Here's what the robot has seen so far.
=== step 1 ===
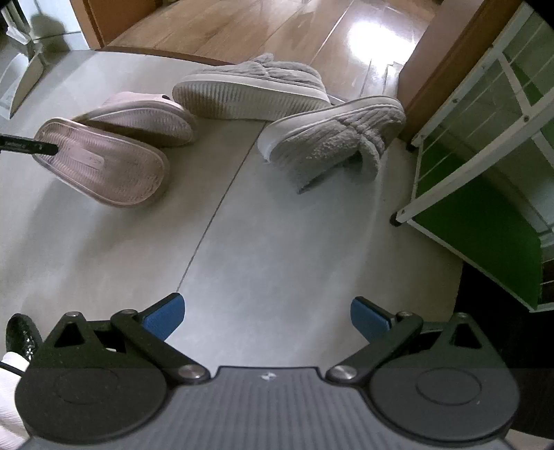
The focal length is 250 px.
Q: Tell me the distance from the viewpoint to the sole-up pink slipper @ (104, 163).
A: 30.7 cm
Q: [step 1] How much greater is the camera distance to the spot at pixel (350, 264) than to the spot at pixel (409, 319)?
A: 30.0 cm
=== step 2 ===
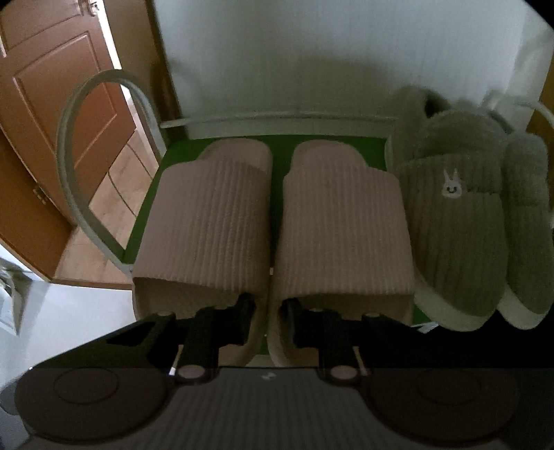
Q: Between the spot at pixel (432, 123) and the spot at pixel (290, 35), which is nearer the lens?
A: the spot at pixel (432, 123)
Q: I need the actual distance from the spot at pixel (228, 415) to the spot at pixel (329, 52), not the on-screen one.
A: 33.1 cm
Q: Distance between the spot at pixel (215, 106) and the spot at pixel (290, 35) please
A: 14.6 cm
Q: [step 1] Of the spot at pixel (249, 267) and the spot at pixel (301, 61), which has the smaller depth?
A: the spot at pixel (249, 267)
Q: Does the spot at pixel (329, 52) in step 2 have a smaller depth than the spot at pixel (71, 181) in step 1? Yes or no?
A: yes
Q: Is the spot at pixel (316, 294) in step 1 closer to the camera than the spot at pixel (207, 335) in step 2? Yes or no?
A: no
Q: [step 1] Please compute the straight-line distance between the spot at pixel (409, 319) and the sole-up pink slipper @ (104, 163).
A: 40.0 cm
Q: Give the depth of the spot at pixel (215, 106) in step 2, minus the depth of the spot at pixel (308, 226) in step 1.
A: -6.7 cm
